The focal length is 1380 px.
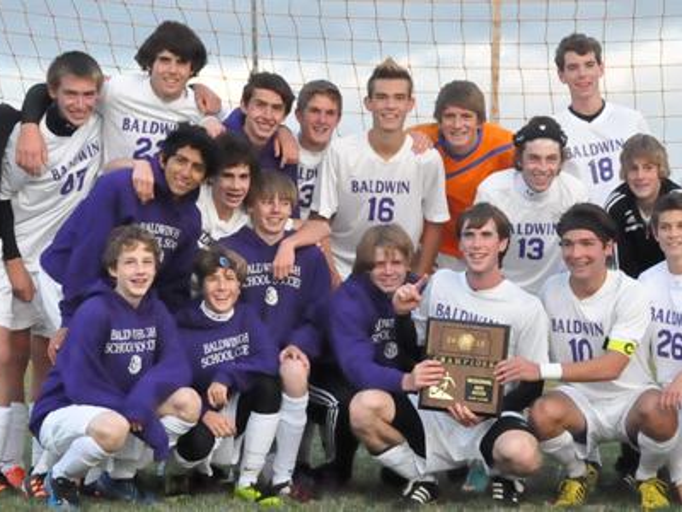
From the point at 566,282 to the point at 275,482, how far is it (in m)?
1.41

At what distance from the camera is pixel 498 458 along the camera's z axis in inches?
204

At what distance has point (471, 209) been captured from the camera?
5.48 metres

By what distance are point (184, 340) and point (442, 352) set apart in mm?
1019

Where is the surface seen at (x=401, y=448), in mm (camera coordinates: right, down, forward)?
(239, 759, 5452)

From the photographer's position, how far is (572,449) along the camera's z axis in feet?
17.5

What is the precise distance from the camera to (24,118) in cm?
583

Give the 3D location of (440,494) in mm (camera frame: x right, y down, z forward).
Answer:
(401, 957, 5537)

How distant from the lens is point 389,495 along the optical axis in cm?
552

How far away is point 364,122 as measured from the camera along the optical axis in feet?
28.6

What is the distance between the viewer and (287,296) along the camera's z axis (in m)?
5.72

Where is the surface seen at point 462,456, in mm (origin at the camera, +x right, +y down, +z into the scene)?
(479, 789, 5412)

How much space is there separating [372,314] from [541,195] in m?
1.01

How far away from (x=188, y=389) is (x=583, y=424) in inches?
60.7

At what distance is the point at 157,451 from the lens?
5.15 meters

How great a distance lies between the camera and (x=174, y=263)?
560 centimetres

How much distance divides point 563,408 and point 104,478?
1.79 metres

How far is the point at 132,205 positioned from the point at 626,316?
199 cm
